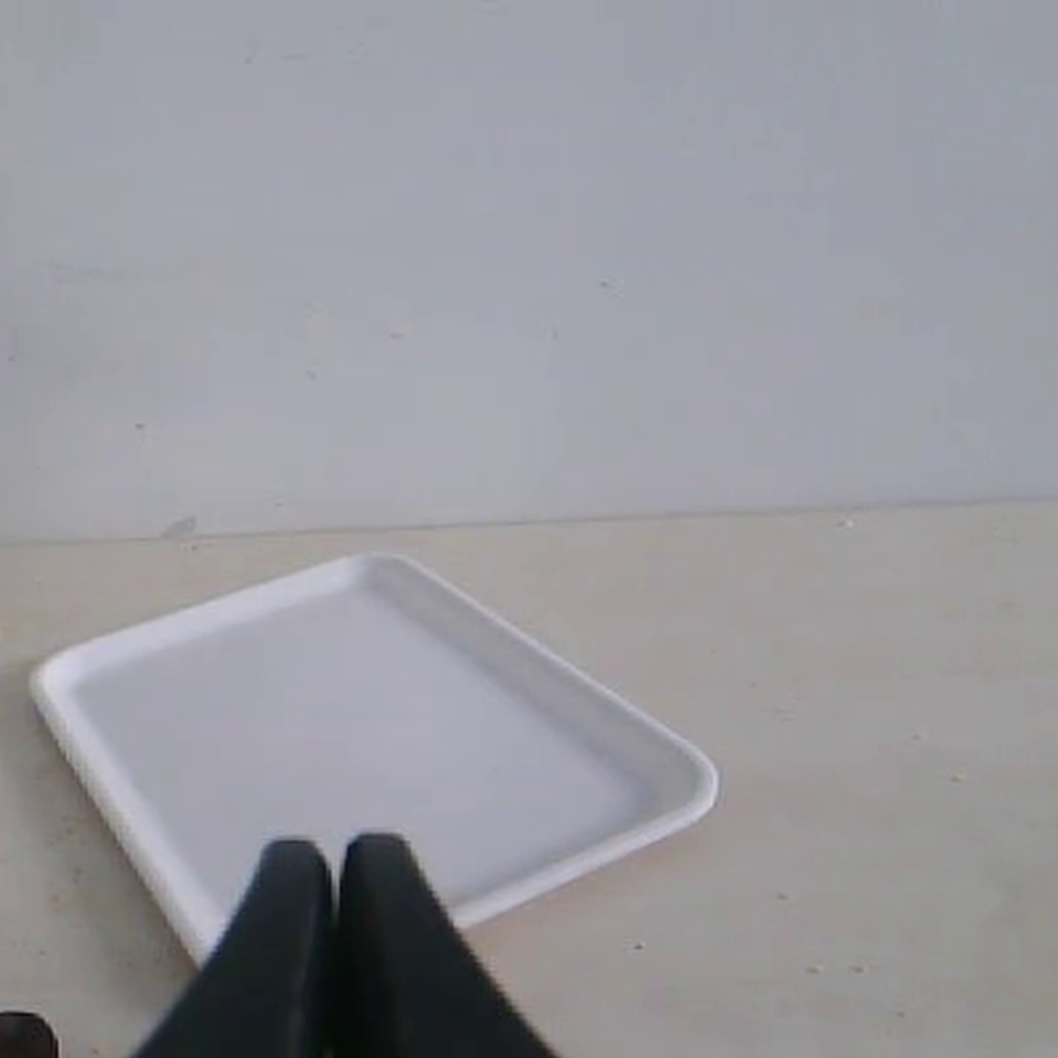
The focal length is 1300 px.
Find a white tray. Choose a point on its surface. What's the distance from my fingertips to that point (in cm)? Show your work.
Where the fingertips would meet: pixel (335, 927), depth ≈ 12.0 cm
White tray: pixel (338, 701), depth ≈ 55.2 cm
Ahead = object depth - fingertip depth = 55.2 - 12.0 = 43.2 cm
Right of the fingertips ≈ -0.1 cm
Down from the fingertips ≈ 1.9 cm
Total distance = √(ahead² + right² + down²) = √(43.2² + (-0.1)² + 1.9²) = 43.2 cm
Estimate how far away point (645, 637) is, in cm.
57.4
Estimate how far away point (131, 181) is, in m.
0.64
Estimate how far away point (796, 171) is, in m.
0.58
